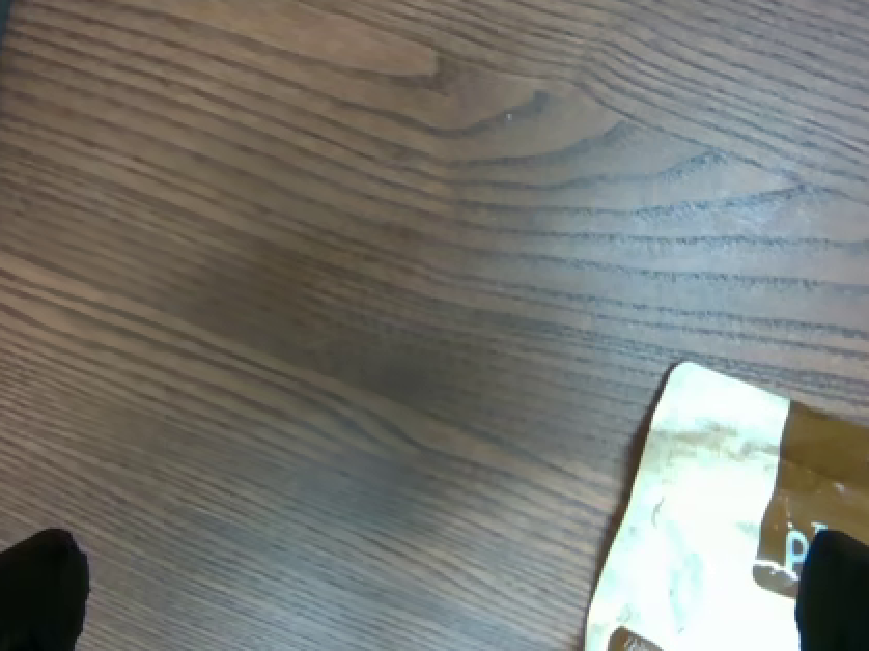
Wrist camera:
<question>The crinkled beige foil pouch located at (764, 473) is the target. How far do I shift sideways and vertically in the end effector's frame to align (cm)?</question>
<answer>12 cm to the right, 8 cm down.</answer>
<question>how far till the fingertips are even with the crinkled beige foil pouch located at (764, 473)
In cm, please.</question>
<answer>Around 13 cm.</answer>
